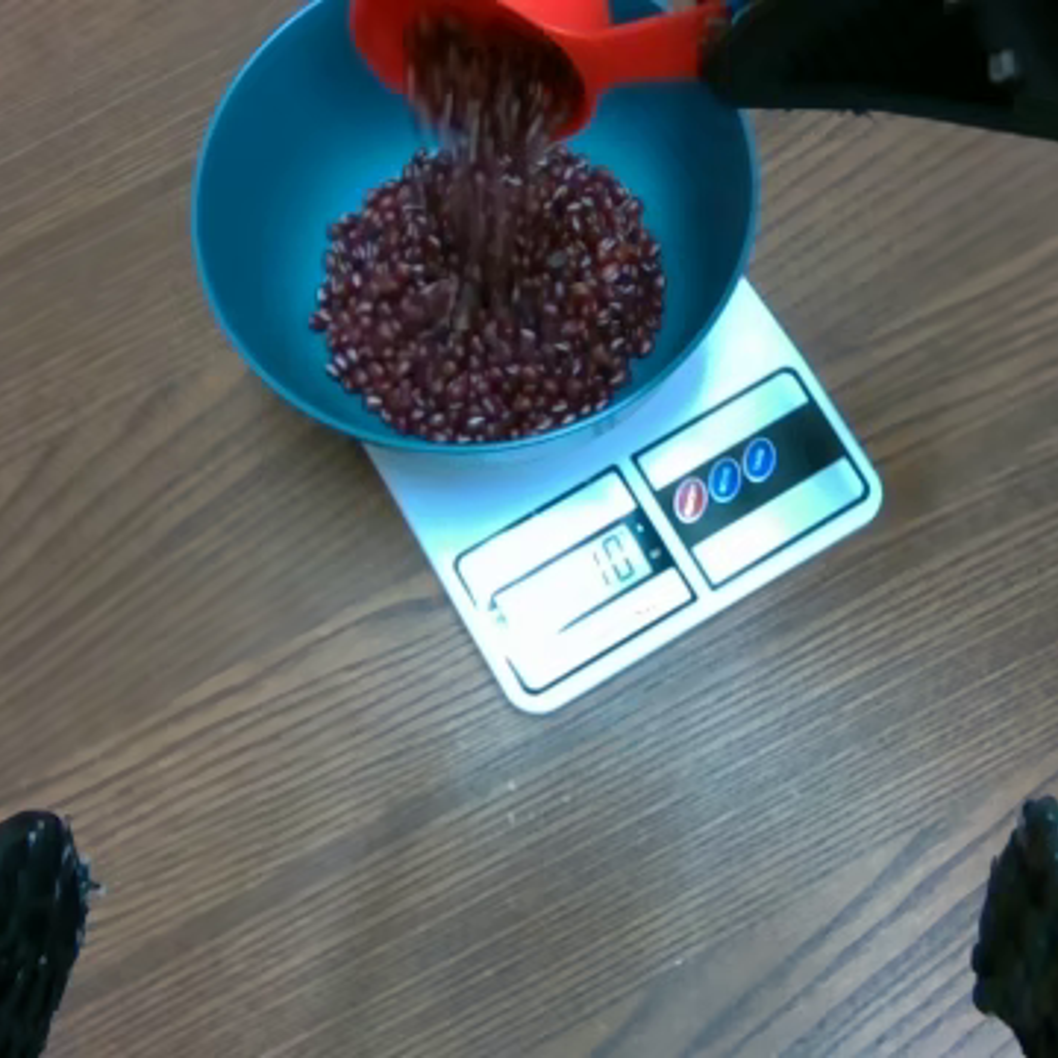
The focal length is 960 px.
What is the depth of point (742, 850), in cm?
32.5
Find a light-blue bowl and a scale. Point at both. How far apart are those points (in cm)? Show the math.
Light-blue bowl: pixel (312, 136), depth ~ 32.3 cm
Scale: pixel (598, 533), depth ~ 33.6 cm
Offset in the image plane ~ 16.6 cm
Depth offset = 33.6 - 32.3 = 1.3 cm
Straight-line distance = sqrt(offset in the image plane**2 + depth offset**2) = sqrt(16.6**2 + 1.3**2) = 16.7 cm
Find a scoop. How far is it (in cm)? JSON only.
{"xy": [633, 54], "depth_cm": 21.5}
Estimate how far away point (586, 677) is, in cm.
32.9
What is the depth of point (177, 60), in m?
0.42
